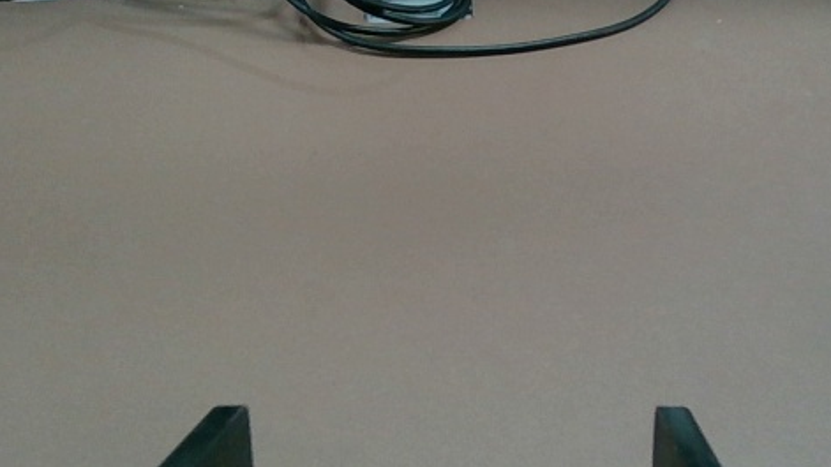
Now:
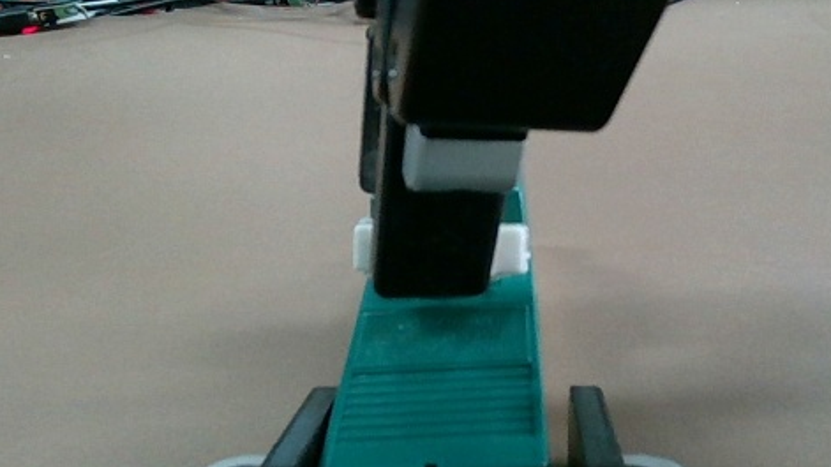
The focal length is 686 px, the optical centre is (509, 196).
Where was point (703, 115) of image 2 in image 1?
[686, 271]
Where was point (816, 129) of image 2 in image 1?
[796, 305]
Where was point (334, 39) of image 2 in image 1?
[268, 71]
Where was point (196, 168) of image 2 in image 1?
[162, 363]
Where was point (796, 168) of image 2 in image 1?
[777, 382]
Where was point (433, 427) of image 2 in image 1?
out of view
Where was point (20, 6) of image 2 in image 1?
out of view
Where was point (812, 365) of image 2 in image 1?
out of view
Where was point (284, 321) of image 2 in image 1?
out of view
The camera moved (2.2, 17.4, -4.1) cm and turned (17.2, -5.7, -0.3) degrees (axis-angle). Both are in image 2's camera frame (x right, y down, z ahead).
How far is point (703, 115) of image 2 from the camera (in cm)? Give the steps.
Same point in image 1: (686, 271)
Lens distortion: small
Corrected for the turn = (686, 271) rotated by (-17.2, 5.7, 0.3) degrees = (779, 501)
Disparity in y = 501 - 115 = 386 px
Pixels from centre = 501 - 196 = 305 px
Depth = (focal length · move down - pixels from centre · move ahead) / disparity = (686 · 17.4 - 305 · (-4.1)) / 386 = (11936.4 - (-1250.5)) / 386 = 13186.9 / 386 = 34.2 cm
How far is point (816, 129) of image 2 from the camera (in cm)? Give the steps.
Same point in image 1: (796, 305)
Lens distortion: small
Corrected for the turn = (796, 305) rotated by (-17.2, 5.7, 0.3) degrees = (915, 549)
Disparity in y = 549 - 129 = 420 px
Pixels from centre = 549 - 196 = 353 px
Depth = (focal length · move down - pixels from centre · move ahead) / disparity = (686 · 17.4 - 353 · (-4.1)) / 420 = (11936.4 - (-1447.3)) / 420 = 13383.7 / 420 = 31.9 cm
